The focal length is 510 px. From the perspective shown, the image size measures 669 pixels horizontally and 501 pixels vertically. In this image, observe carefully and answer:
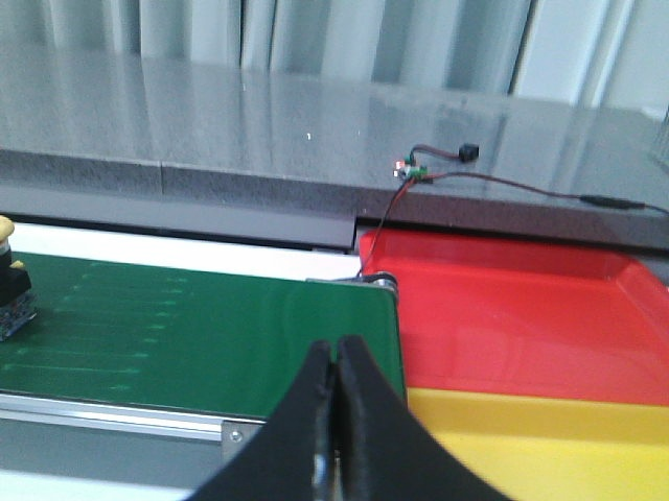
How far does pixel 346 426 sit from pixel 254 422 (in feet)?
0.766

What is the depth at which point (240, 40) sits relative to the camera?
3.557 ft

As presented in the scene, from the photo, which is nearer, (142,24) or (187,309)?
(187,309)

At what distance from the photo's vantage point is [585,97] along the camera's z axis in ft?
3.635

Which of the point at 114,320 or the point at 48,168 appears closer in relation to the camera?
the point at 114,320

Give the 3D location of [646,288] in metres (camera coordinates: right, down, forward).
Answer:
(0.344, 0.055, 0.566)

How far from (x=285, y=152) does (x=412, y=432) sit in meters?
0.578

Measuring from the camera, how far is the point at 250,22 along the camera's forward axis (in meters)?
1.056

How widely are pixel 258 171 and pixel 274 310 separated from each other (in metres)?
0.221

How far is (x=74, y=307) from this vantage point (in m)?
0.375

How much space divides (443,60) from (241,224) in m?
0.708

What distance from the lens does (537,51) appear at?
1080 mm

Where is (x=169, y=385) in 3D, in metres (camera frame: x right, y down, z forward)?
(-0.099, 0.091, 0.318)

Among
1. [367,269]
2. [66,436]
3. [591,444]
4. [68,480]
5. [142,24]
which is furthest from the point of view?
[142,24]

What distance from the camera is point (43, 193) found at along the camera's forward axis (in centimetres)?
59.3

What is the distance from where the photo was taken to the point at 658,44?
3.461 feet

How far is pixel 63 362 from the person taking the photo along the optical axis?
12.85 inches

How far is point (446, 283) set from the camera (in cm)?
57.9

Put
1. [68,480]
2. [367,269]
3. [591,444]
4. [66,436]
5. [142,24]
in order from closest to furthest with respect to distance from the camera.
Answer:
[68,480], [66,436], [591,444], [367,269], [142,24]

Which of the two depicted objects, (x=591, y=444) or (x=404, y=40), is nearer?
(x=591, y=444)

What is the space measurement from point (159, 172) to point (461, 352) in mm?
365

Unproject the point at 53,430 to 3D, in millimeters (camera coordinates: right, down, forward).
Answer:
(-194, 134, 363)

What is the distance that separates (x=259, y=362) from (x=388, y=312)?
0.113 meters
